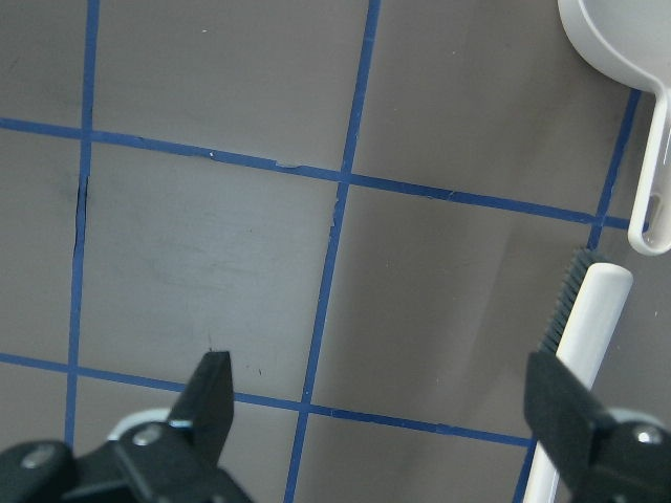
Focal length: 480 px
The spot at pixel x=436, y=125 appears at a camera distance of 42.6 cm.
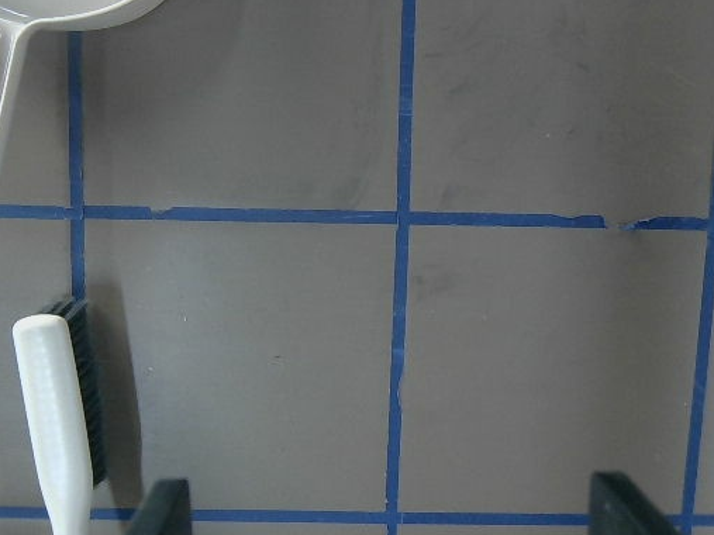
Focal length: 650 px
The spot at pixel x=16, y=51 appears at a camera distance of 39.8 cm.
